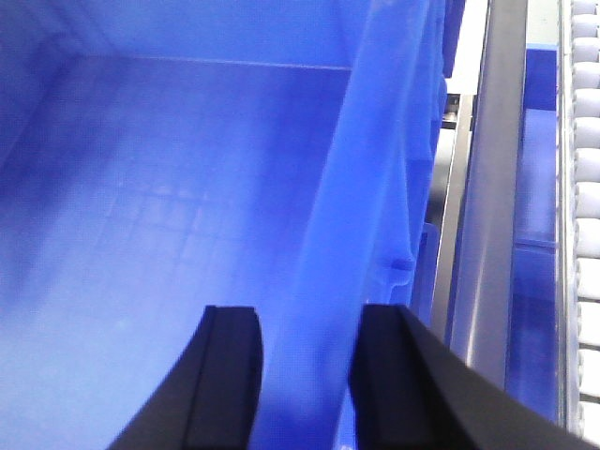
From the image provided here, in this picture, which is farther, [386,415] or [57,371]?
[57,371]

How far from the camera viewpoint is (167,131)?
1.106ft

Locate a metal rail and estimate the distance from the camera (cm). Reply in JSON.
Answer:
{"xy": [492, 235], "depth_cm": 32.0}

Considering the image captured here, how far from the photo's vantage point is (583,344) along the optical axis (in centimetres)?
30.0

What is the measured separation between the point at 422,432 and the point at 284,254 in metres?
0.213

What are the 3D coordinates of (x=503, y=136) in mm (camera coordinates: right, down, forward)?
(161, -57, 364)

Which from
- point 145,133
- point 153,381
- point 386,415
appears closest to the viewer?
point 386,415

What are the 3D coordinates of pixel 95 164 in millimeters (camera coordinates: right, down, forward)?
(-148, -33, 341)

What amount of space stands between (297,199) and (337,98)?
8.2 centimetres

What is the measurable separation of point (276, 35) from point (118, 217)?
16.3cm

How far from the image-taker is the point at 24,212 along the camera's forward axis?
1.115 ft

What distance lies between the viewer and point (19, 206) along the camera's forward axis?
0.344m

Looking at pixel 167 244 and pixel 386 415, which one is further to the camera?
pixel 167 244

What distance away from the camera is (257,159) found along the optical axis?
317 millimetres

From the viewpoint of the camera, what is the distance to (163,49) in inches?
14.18

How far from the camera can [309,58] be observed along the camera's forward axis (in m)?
0.328

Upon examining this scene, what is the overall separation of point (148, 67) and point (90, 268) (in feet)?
0.551

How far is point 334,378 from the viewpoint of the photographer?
0.352 feet
